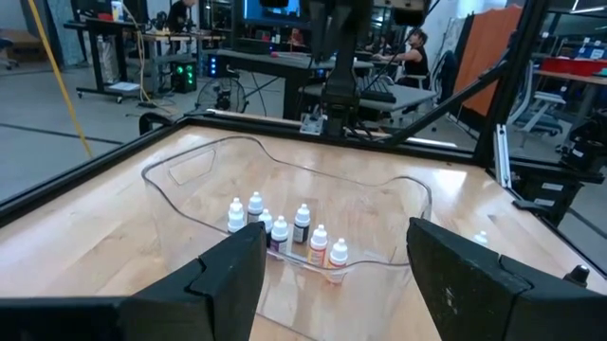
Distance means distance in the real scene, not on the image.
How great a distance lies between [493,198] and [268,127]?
51.5 cm

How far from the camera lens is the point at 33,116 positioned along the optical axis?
3008 millimetres

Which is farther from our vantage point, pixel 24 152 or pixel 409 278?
pixel 24 152

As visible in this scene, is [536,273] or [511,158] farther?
[511,158]

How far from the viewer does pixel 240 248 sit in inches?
3.21

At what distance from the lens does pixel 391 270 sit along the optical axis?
352 millimetres

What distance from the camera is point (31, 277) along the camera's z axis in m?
0.292

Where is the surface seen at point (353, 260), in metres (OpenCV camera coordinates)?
(0.056, 0.103, 0.364)

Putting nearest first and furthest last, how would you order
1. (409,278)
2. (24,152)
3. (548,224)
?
(409,278), (548,224), (24,152)

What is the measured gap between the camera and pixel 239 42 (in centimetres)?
123.0

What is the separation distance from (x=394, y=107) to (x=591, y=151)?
1.624 ft

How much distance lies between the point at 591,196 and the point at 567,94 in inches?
70.64

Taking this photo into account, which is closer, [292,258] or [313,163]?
[292,258]

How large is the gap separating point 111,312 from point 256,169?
1.786 feet

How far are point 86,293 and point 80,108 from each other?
3967 mm

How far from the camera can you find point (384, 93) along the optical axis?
1.025 m

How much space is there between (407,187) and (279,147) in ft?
0.949

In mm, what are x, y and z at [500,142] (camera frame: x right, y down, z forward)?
(426, -69, 669)

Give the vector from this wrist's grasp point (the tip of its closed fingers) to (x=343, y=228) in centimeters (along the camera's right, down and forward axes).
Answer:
(4.2, 5.8, 32.0)

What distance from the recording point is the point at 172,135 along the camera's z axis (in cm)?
67.2

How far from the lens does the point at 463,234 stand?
1.468 ft

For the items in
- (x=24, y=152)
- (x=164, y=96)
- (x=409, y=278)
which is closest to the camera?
(x=409, y=278)

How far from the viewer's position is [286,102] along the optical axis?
115.3 cm

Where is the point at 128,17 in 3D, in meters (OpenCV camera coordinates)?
(-2.062, -1.819, 3.526)

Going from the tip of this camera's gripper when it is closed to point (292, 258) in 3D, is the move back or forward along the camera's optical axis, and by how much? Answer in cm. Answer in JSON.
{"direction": "forward", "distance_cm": 24.2}

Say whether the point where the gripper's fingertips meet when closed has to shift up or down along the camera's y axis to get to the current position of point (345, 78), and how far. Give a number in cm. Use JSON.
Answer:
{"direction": "up", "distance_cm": 23.6}

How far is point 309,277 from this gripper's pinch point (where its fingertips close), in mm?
242
